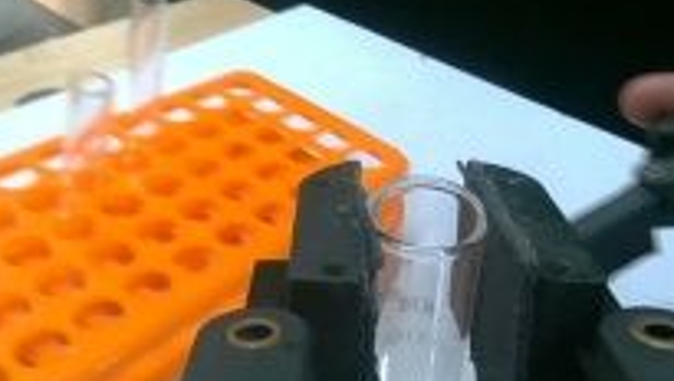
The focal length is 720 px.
### Please report the distance between the lens and the orange rack at (57, 264). (in cm)
26.7 cm

### Depth of the point at (392, 24) minus depth of the point at (567, 287) (cm)?
127.8 cm

### From where this photo was taken, how far away is the point at (527, 70) (cm)?
118.5 cm

### Distance of the point at (83, 126) from the lens (cm)?
25.1 cm

